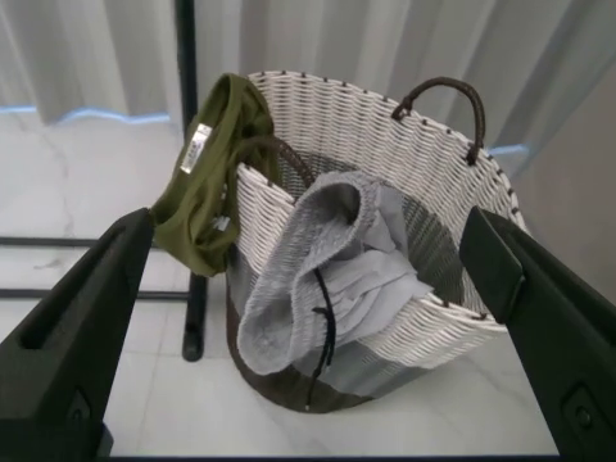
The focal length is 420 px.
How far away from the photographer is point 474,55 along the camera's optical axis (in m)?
1.155

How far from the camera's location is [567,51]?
3.833ft

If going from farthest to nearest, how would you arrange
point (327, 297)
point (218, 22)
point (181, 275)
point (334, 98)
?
point (218, 22) > point (181, 275) > point (334, 98) > point (327, 297)

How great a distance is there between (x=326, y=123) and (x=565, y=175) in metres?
0.724

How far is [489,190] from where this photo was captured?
547 mm

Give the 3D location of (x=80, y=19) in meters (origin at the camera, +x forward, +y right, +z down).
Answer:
(1.078, -0.619, -0.575)

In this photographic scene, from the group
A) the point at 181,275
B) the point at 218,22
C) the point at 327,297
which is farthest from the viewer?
the point at 218,22

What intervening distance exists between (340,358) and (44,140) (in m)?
1.080

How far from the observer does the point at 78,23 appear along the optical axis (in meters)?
1.085

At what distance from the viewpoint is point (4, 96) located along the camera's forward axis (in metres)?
1.208

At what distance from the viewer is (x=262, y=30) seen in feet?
3.578

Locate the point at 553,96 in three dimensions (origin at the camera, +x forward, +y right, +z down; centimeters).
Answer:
(126.3, 71.8, -39.3)

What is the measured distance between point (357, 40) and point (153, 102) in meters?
0.636

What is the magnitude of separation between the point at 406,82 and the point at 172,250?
0.941 meters

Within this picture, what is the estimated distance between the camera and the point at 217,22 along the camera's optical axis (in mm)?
1067

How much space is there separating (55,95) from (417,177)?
1.104 m

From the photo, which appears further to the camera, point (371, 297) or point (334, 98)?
point (334, 98)

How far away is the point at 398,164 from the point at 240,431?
0.522m

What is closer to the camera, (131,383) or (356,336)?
(356,336)

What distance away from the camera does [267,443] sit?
0.700 m

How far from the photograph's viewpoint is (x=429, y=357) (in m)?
0.481

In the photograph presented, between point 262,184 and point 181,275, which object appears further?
point 181,275

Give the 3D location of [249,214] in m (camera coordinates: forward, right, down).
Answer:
(0.483, -0.069, -0.019)
